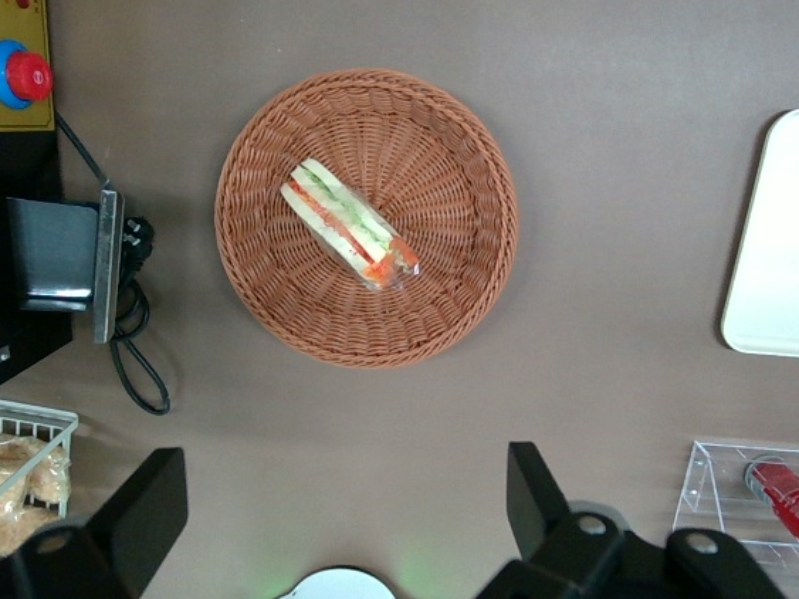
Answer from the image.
Width-wise, the basket comes in at 29.4cm.
From the lens, the basket is about 53.2cm away.
Going straight from the sandwich seen at x=346, y=223 to the basket seen at x=463, y=144 covers 14.1cm.
